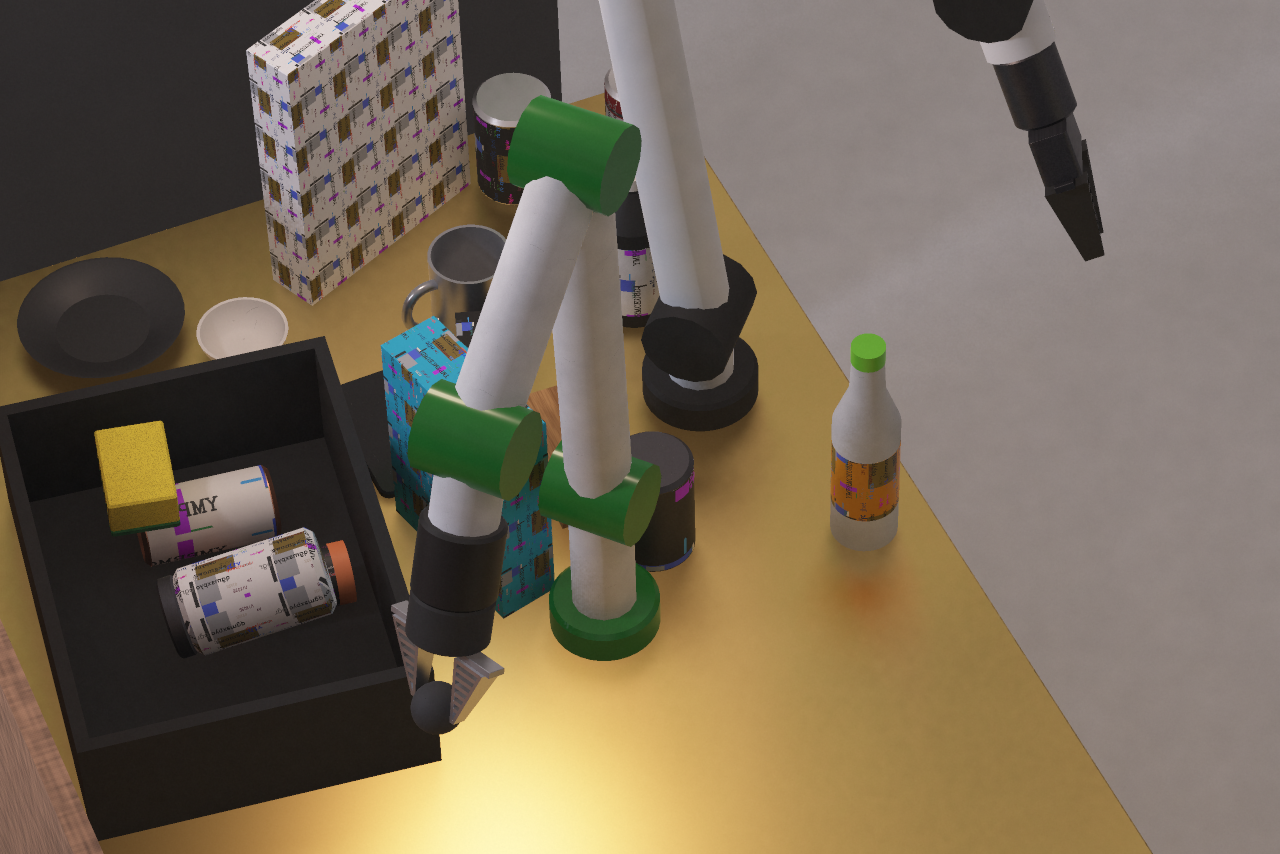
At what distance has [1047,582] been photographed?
492.0 cm

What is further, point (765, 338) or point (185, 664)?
point (765, 338)

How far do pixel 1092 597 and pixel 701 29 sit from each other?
3.410 ft

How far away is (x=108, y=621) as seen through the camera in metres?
3.826

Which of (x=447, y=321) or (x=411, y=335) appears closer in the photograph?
(x=411, y=335)

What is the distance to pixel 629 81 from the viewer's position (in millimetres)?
3698

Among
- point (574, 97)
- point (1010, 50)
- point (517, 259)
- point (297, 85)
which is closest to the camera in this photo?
point (517, 259)

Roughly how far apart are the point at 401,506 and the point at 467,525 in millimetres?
514

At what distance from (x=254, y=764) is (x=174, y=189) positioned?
1.028 meters

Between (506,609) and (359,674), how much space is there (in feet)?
0.464

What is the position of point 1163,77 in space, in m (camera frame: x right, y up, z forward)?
(0.653, 0.436, 5.472)

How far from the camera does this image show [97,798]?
11.903 ft

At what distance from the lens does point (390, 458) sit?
3.942 metres

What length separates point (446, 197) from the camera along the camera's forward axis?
4.167 meters

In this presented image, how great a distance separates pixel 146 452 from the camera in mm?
3817

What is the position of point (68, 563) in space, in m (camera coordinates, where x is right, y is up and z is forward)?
(-0.504, -0.120, 3.872)

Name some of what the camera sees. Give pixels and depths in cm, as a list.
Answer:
- sponge (137, 478): 379.6 cm
- bowl (241, 327): 405.8 cm

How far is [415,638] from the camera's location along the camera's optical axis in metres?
3.436
